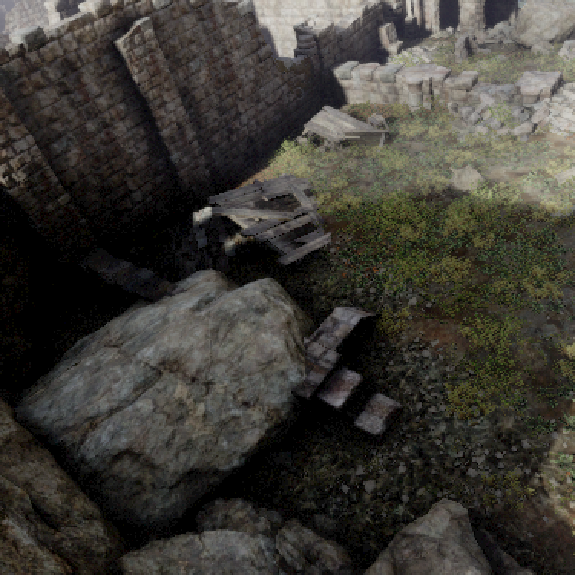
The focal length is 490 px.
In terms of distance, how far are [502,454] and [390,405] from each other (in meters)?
2.22

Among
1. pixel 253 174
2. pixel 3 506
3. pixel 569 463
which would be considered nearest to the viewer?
pixel 3 506

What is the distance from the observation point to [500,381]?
1006cm

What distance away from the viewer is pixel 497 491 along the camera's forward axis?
337 inches

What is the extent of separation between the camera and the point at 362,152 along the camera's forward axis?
18.9m

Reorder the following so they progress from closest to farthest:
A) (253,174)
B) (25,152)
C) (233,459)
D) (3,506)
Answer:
(3,506), (233,459), (25,152), (253,174)

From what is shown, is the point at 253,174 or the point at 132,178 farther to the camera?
the point at 253,174

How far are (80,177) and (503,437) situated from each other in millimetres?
13868

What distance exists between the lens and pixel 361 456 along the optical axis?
9.81 metres

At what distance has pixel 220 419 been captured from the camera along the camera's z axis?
10.2m

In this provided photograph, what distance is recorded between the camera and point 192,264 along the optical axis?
52.6 feet

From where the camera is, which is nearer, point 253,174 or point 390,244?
point 390,244

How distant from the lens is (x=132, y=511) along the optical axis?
972cm

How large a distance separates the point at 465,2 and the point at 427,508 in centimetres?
2694

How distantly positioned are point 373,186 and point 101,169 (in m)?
9.09

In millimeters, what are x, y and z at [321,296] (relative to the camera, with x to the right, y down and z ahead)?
(957, 205, 13497)

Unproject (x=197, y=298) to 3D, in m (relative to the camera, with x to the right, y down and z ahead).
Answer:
(-2.26, 0.22, 12.57)

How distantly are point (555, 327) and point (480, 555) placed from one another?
5.62 metres

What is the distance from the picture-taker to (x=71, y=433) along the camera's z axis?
413 inches

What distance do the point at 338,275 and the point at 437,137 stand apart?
794 cm

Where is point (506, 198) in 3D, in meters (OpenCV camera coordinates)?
(6.59, -2.70, 14.29)

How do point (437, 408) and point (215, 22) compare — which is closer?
point (437, 408)

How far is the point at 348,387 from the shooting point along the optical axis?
10.2m
